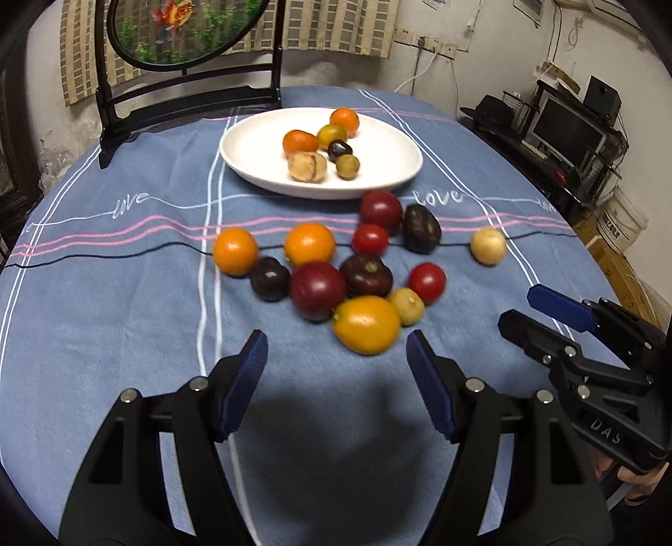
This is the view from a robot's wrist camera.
the red tomato located at [428, 277] depth:
7 inches
closest between the white plate located at [250, 146] and the small yellow fruit located at [367, 323]:
the small yellow fruit
